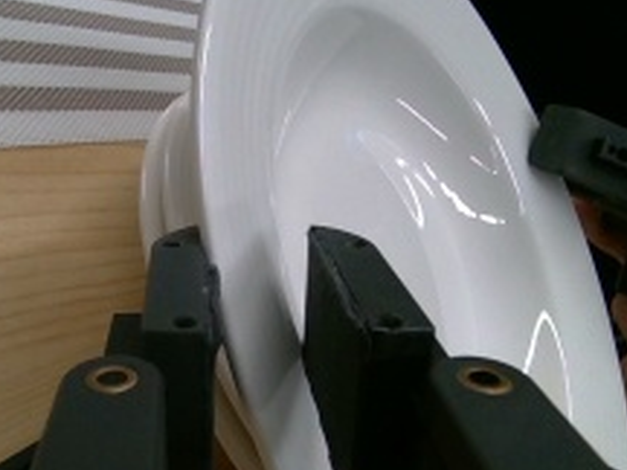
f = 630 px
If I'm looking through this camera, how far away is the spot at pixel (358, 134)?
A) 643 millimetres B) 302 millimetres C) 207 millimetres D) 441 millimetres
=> C)
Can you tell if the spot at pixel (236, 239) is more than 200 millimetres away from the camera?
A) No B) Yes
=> A)
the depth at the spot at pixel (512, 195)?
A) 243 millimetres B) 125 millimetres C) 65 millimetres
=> A)
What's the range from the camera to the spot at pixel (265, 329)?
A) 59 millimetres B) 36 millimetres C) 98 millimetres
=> C)
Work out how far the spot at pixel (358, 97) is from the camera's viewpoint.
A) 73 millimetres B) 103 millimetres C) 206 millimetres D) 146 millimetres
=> C)
